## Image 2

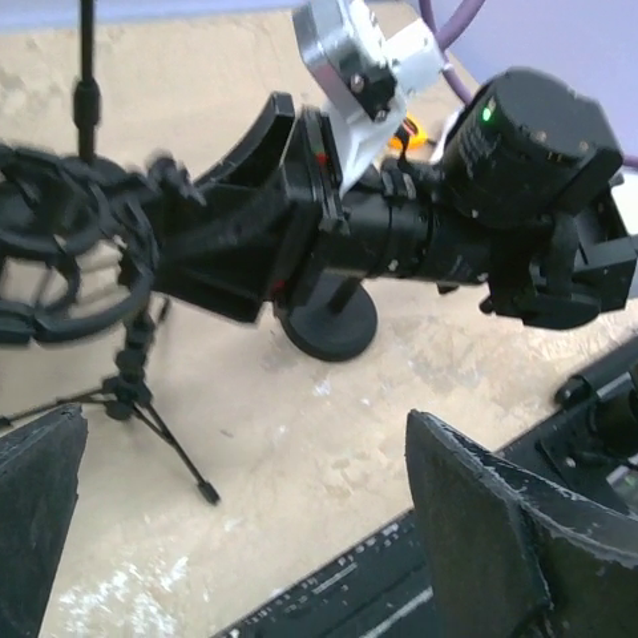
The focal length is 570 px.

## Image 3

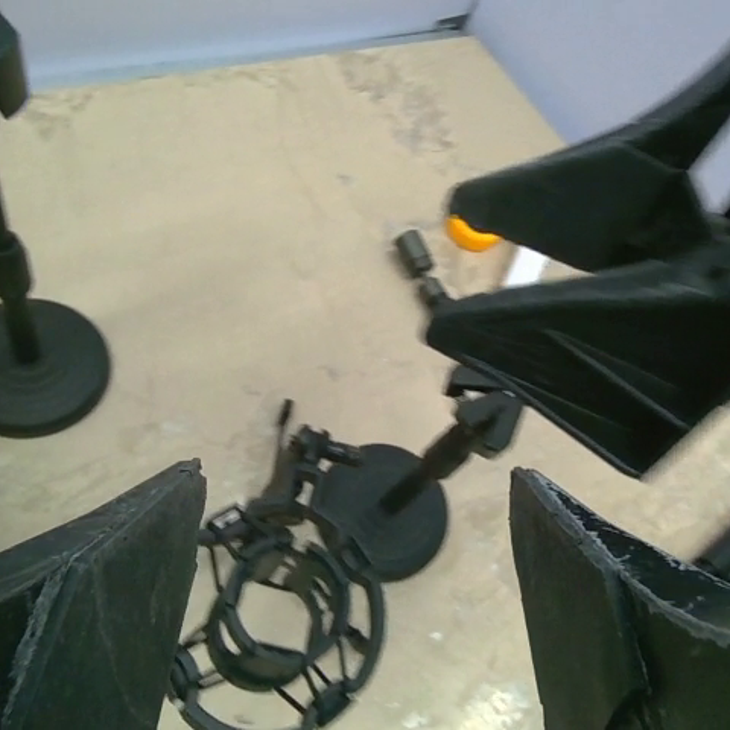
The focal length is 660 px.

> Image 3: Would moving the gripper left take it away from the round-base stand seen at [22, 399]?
Nope
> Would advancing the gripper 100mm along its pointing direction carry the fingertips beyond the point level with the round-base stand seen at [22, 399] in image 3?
Nope
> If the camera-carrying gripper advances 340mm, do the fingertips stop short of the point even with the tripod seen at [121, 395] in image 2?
Nope
